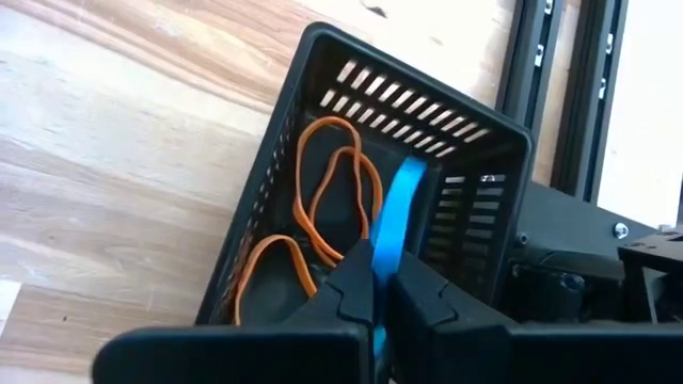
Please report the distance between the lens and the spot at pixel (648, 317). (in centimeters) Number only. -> 10.5
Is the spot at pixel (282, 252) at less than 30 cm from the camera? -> Yes.
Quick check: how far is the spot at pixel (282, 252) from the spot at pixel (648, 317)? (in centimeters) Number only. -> 14.4
